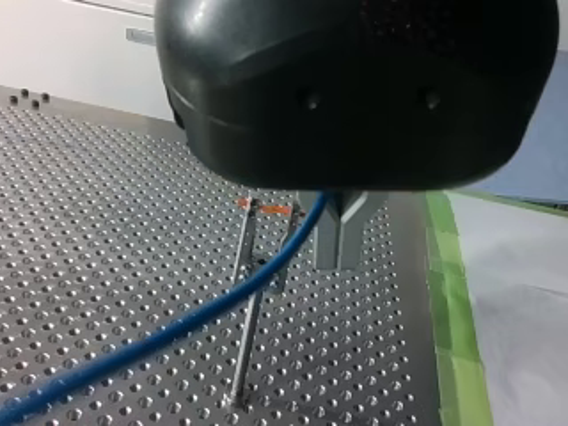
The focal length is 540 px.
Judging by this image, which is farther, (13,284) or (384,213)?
(384,213)

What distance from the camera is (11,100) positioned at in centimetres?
74.6

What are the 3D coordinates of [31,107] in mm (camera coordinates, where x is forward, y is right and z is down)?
(739, -338, -141)

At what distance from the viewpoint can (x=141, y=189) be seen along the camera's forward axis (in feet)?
1.993

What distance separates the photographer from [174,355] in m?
0.408

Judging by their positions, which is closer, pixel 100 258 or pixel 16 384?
pixel 16 384

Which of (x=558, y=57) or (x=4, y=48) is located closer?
(x=558, y=57)

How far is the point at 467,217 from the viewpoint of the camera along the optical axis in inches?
27.61

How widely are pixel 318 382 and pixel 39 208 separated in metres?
0.328

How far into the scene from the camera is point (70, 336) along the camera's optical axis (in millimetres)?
407

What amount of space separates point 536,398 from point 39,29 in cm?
117.3

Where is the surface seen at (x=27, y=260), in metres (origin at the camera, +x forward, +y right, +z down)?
(0.475, -0.223, 0.041)

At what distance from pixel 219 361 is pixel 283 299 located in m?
0.097

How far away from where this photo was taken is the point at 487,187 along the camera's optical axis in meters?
0.793

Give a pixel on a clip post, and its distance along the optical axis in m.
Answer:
(249, 323), 0.346 m

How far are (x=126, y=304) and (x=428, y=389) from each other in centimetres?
25.4

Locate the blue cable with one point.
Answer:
(181,327)

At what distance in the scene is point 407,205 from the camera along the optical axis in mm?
692

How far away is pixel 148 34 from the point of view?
1165mm
